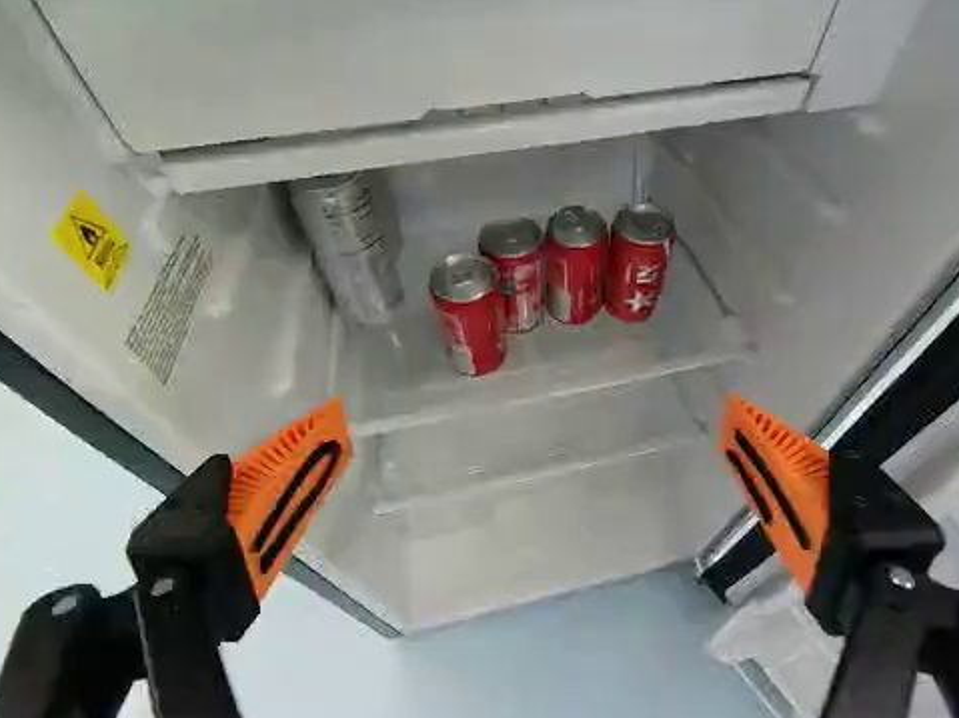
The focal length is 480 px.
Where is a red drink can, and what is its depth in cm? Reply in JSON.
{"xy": [643, 231], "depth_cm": 41.1}
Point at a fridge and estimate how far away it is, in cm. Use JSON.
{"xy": [839, 35], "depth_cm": 24.2}
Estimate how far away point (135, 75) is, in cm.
18.1
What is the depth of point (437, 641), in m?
0.618
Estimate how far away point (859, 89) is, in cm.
27.0
